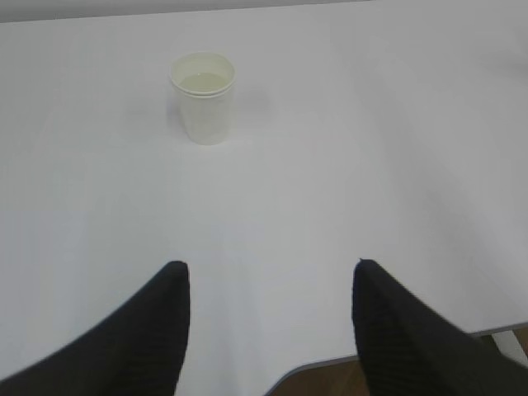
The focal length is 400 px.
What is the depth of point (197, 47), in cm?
59.1
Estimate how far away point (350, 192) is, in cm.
43.5
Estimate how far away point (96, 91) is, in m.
0.528
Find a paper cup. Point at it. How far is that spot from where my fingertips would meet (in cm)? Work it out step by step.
Where the fingertips would meet: at (271, 291), depth: about 12.0 cm
Paper cup: at (204, 110), depth: about 42.9 cm
Forward = object depth - fingertip depth = 42.9 - 12.0 = 30.9 cm
Right of the fingertips: about -6.6 cm
Down from the fingertips: about -11.1 cm
Distance = sqrt(forward^2 + right^2 + down^2) = sqrt(30.9^2 + (-6.6)^2 + (-11.1)^2) = 33.5 cm
